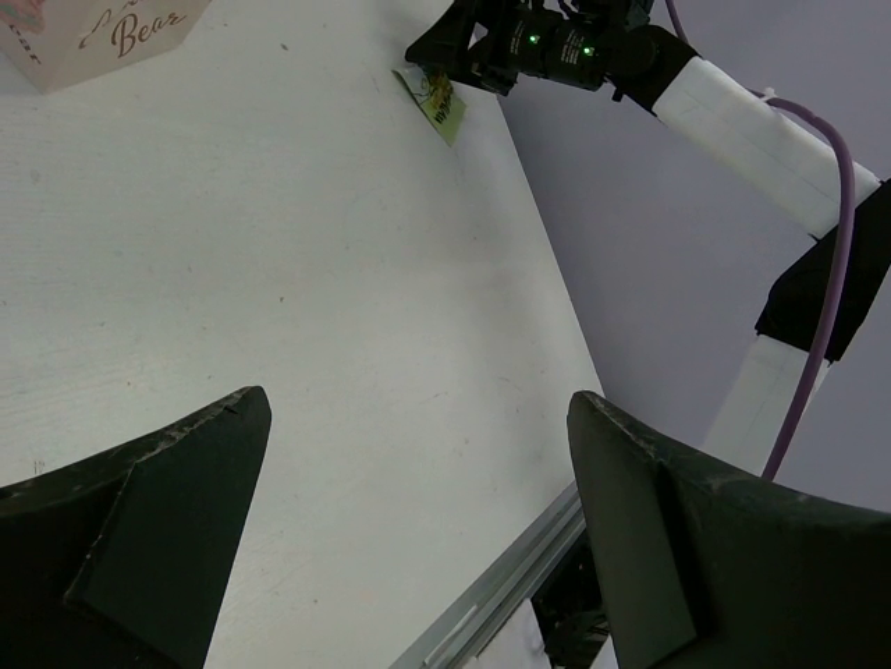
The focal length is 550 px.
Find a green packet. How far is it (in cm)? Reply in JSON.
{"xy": [432, 89], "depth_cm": 61.6}
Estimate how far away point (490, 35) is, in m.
0.545
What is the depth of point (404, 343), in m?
0.475
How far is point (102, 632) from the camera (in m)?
0.078
